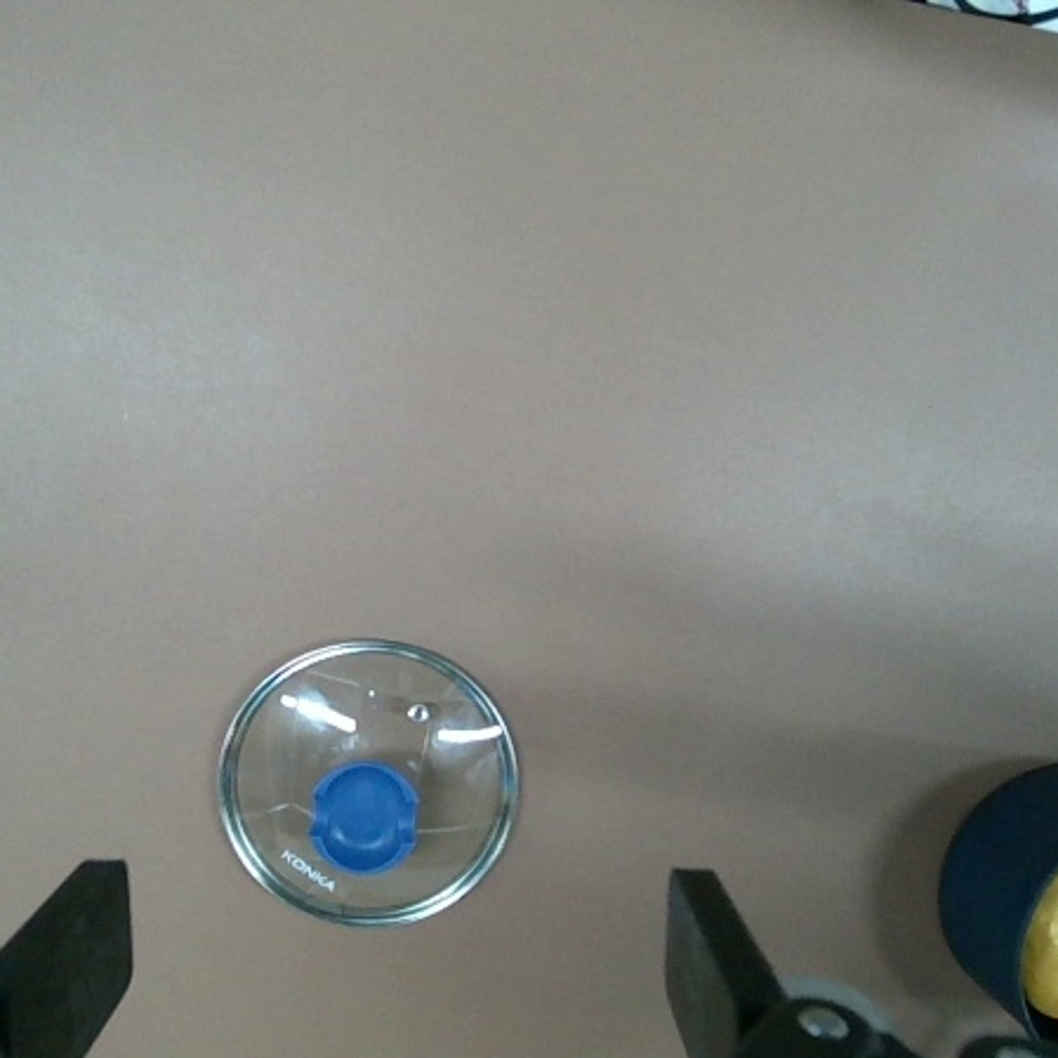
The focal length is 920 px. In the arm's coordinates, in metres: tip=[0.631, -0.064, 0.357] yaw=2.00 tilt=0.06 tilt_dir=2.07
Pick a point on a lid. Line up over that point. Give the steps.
Lid: at (368, 764)
Going straight down, the gripper lands at: (403, 632)
Offset right in the image ≈ -0.020 m
Offset up in the image ≈ -0.063 m
Image right, in the arm's axes = (cos(yaw), sin(yaw)) = (cos(2.00), sin(2.00)) = (-0.416, 0.909)
Image up, in the arm's axes = (-sin(yaw), cos(yaw)) = (-0.909, -0.416)
Move = offset right * image right + offset up * image up = -0.020 * (-0.416, 0.909) + (-0.063) * (-0.909, -0.416) = (0.066, 0.008) m
Goal = tip + move = (0.631, -0.064) + (0.066, 0.008) = (0.697, -0.056) m
Distance to move = sqrt(0.066^2 + 0.008^2) = 0.066 m
Lined up to begin with (within 0.02 m)? 0.066 >= 0.02, so no
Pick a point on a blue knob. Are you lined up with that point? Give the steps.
Blue knob: at (364, 830)
Going straight down, the gripper lands at: (403, 632)
Offset right in the image ≈ -0.024 m
Offset up in the image ≈ -0.098 m
Image right, in the arm's axes = (cos(yaw), sin(yaw)) = (cos(2.00), sin(2.00)) = (-0.416, 0.909)
Image up, in the arm's axes = (-sin(yaw), cos(yaw)) = (-0.909, -0.416)
Move = offset right * image right + offset up * image up = -0.024 * (-0.416, 0.909) + (-0.098) * (-0.909, -0.416) = (0.099, 0.019) m
Goal = tip + move = (0.631, -0.064) + (0.099, 0.019) = (0.730, -0.045) m
Distance to move = sqrt(0.099^2 + 0.019^2) = 0.101 m
Lined up (within 0.02 m)? 0.101 >= 0.02, so no
